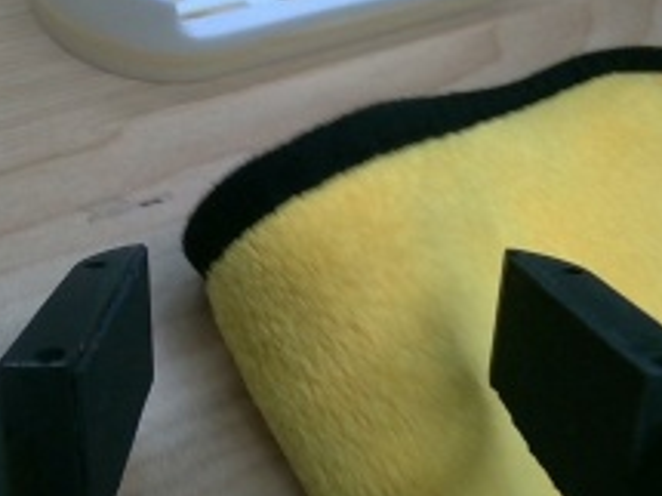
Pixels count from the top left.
the spot at pixel 506,398 distance from lens (inches) = 4
nearer to lens (the spot at pixel 66,321 / the spot at pixel 189,411) = spot at pixel 66,321
the spot at pixel 500,451 distance from lens (inches) = 4
the spot at pixel 180,56 z-depth (inches) = 6
line length the spot at pixel 506,398 to the spot at pixel 223,23 (inches) = 4
